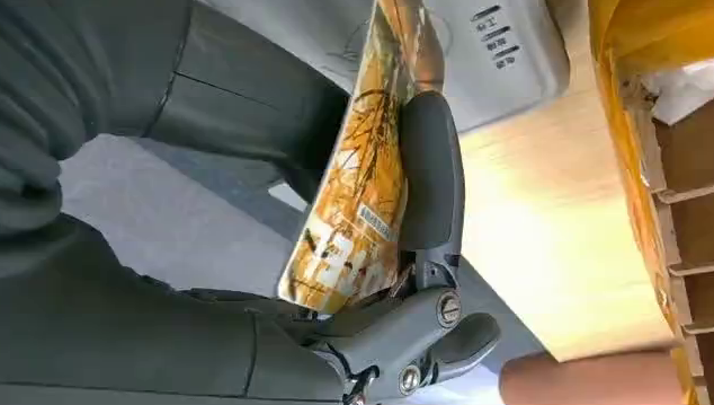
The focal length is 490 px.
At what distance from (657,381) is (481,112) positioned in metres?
0.447

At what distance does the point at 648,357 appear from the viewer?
1.562 feet

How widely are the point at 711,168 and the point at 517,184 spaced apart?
0.460ft

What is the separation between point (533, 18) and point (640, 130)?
47mm

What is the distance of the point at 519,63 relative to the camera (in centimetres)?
15.2

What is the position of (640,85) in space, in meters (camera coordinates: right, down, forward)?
(0.074, -0.031, 0.122)

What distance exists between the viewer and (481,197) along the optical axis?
0.269 m

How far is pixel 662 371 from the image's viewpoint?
0.465m

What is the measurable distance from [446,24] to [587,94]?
0.089 m

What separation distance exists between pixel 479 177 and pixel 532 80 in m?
0.100

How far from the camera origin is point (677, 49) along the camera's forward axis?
0.107 meters

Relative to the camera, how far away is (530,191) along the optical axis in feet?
0.853

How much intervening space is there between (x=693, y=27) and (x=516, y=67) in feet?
0.184

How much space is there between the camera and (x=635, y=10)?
4.42 inches

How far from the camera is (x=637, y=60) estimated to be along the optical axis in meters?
0.113

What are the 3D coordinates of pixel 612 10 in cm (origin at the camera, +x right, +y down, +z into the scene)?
(6.3, -4.7, 11.5)

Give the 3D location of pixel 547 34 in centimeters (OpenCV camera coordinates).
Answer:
(5.9, -5.2, 14.7)

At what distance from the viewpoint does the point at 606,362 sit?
49.6 centimetres
